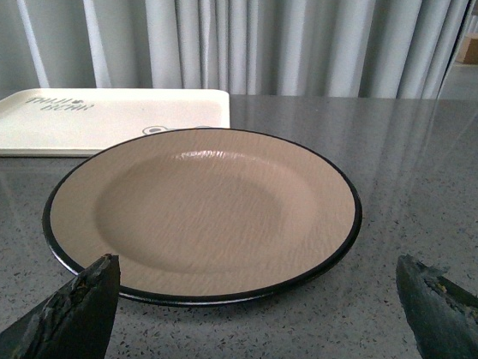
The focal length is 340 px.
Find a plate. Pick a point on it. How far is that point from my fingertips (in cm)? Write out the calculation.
Where the fingertips would meet: at (249, 265), depth ≈ 10.0 cm
Plate: at (214, 216), depth ≈ 27.9 cm
Forward = object depth - fingertip depth = 27.9 - 10.0 = 17.9 cm
Right of the fingertips ≈ -1.5 cm
Down from the fingertips ≈ 0.0 cm
Distance = √(forward² + right² + down²) = √(17.9² + (-1.5)² + 0.0²) = 18.0 cm
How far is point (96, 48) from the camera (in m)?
0.616
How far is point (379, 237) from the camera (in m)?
0.280
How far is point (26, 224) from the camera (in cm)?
29.3
